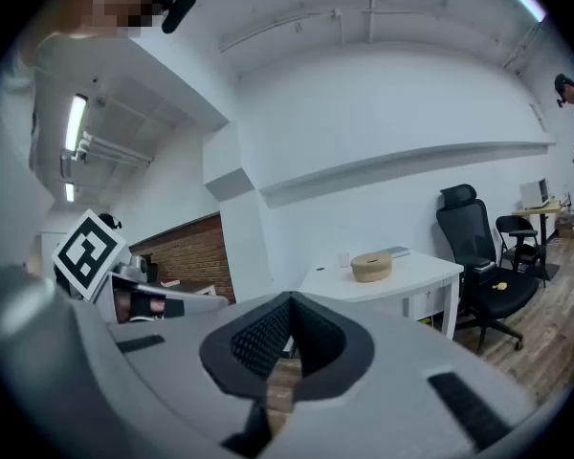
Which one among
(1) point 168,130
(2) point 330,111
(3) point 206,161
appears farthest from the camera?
(1) point 168,130

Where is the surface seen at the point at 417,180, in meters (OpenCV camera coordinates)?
(1.104, -0.404, 0.921)

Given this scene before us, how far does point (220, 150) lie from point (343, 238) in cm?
129.1

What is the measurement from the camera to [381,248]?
1029 millimetres

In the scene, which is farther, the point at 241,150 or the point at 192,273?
the point at 192,273

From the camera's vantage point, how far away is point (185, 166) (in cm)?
155.5

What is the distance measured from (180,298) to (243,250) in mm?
1123

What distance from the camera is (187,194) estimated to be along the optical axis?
4.989 feet

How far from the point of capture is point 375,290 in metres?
0.540

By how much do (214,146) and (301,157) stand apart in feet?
2.624

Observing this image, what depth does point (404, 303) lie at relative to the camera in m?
0.944

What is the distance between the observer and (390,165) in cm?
99.2

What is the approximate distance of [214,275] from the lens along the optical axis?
156.3 centimetres

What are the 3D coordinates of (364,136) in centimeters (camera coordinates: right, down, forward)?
(59.9, -72.1, 91.1)

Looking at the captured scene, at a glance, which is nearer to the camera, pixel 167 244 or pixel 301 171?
pixel 301 171

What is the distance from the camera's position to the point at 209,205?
1.407m

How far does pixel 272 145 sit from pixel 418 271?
1346 millimetres

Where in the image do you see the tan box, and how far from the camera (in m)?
(371, 265), 0.630 m
